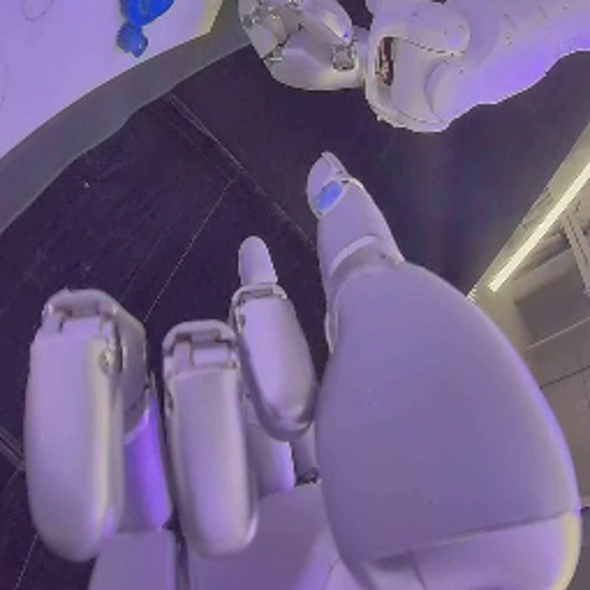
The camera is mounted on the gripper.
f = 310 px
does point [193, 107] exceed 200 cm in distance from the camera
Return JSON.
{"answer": false}
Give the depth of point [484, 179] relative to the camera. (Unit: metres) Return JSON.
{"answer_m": 1.071}
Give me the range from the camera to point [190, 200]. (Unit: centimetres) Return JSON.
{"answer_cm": 82.8}
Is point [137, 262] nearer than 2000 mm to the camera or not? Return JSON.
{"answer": true}
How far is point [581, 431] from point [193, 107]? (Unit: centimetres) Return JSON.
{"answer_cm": 306.4}
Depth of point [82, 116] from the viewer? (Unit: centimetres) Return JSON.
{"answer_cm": 23.2}
